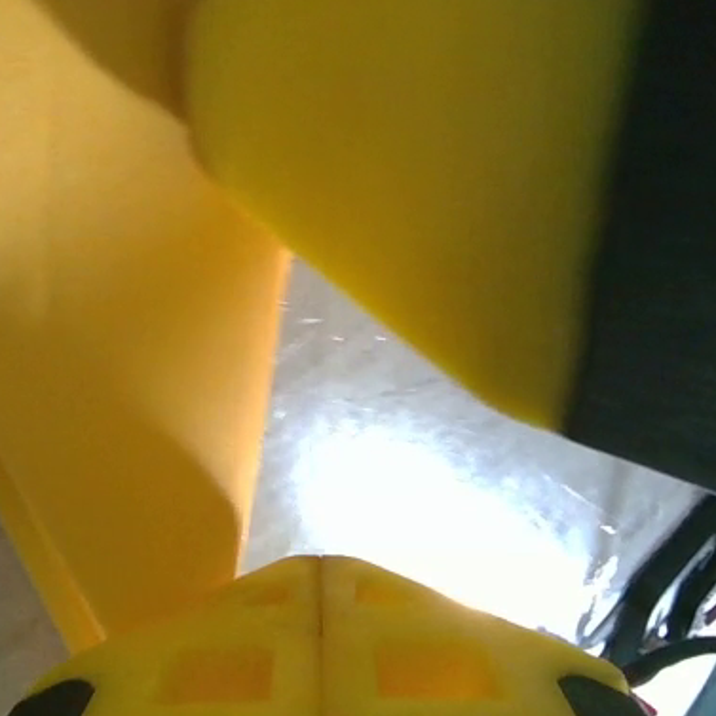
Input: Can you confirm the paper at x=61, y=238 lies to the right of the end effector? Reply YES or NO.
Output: NO.
